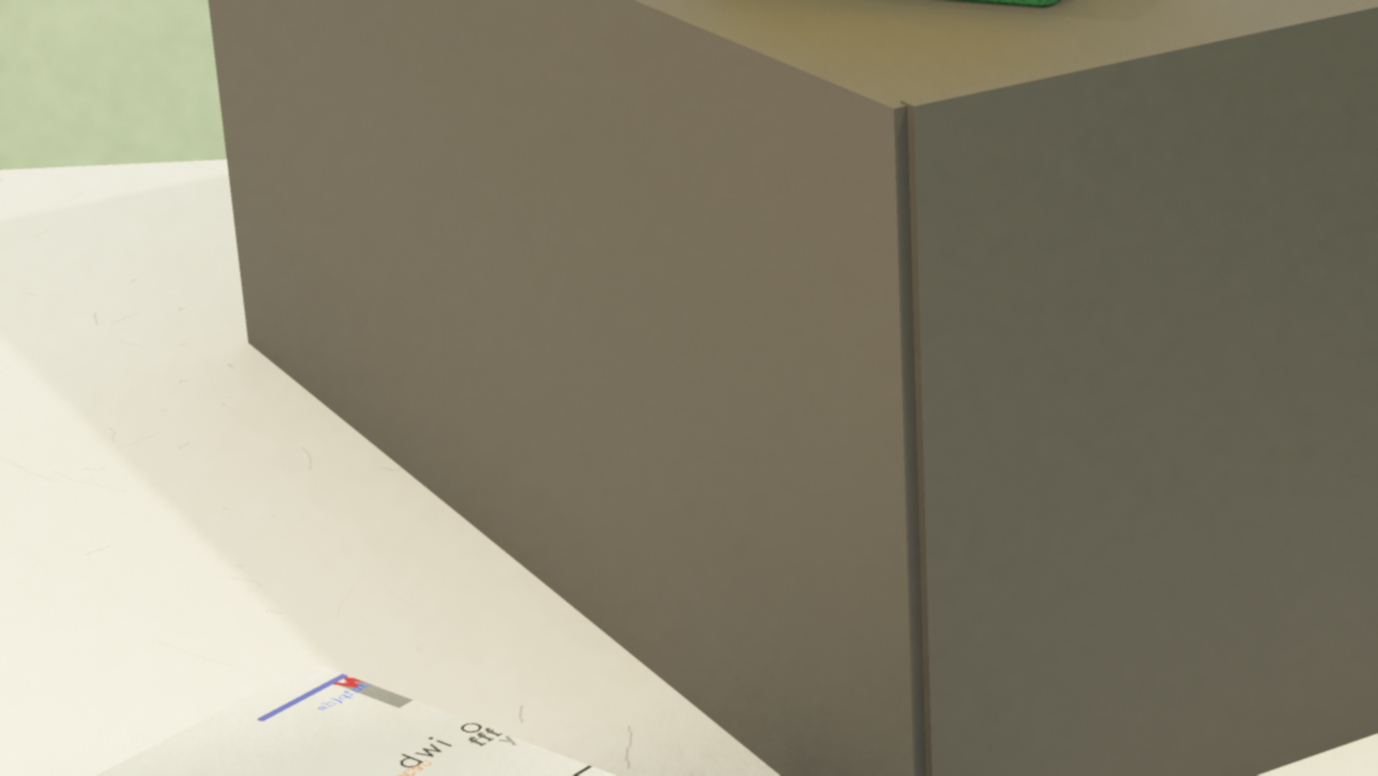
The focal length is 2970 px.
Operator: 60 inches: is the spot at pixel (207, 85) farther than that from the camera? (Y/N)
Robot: Y
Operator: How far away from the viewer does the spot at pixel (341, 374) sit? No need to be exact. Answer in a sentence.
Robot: From the viewpoint of this photo, the spot at pixel (341, 374) is 40 inches away.
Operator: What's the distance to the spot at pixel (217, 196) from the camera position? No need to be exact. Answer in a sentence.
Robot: The estimated depth of the spot at pixel (217, 196) from the camera is 50 inches.
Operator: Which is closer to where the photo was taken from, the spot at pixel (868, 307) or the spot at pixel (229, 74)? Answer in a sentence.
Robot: In the comparison between the spot at pixel (868, 307) and the spot at pixel (229, 74), the closer to the camera is the spot at pixel (868, 307).
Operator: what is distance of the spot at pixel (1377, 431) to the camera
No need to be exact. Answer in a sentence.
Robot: The spot at pixel (1377, 431) has a depth from the camera of 29 inches.
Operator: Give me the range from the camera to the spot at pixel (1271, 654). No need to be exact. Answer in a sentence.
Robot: In camera coordinates, the spot at pixel (1271, 654) has a depth of 30 inches.
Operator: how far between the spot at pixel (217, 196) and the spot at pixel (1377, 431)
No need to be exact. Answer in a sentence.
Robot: The distance separating the spot at pixel (217, 196) and the spot at pixel (1377, 431) is roughly 25 inches.
